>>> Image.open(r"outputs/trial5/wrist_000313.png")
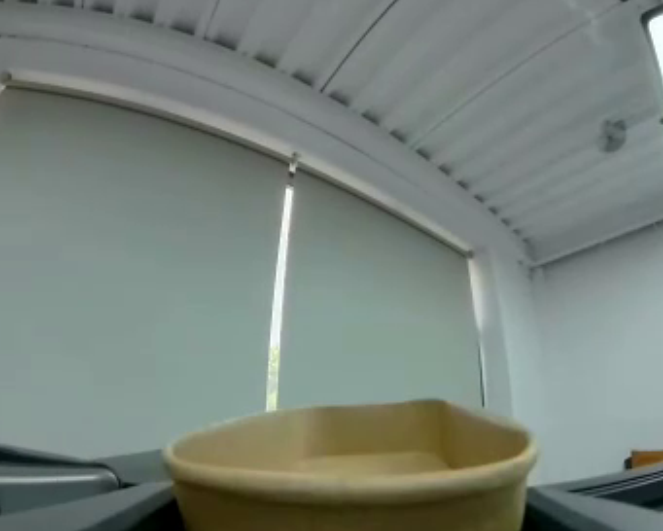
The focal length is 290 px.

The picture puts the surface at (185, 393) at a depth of 1.0 m.
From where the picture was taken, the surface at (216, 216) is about 1.4 m away.
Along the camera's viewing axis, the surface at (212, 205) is 1.5 m out.
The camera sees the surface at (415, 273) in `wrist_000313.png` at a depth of 2.1 m.
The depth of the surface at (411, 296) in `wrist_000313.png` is 2.0 m.
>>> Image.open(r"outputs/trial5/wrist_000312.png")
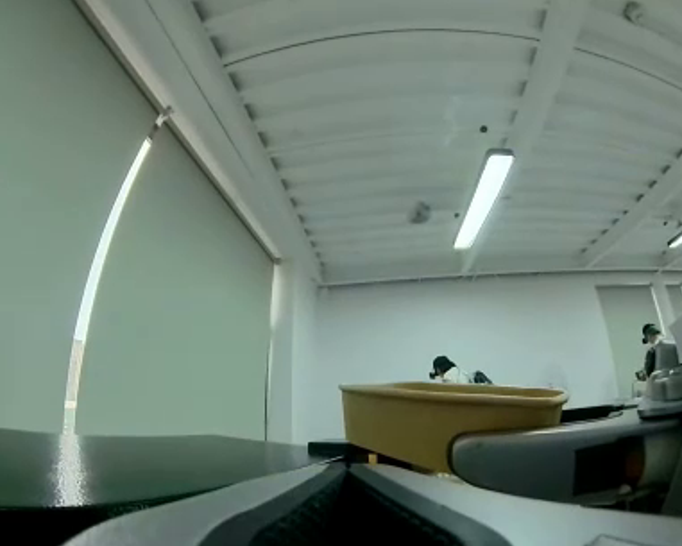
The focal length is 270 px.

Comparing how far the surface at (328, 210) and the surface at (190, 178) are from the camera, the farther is the surface at (328, 210).
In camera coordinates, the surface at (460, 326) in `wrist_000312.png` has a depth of 3.2 m.
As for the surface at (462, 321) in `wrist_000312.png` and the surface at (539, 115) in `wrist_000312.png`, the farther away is the surface at (462, 321) in `wrist_000312.png`.
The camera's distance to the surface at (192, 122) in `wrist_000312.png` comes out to 1.4 m.
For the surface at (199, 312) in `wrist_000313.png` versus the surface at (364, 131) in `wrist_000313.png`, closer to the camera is the surface at (199, 312) in `wrist_000313.png`.
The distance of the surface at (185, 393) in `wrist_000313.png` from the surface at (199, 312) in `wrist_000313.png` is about 0.3 m.
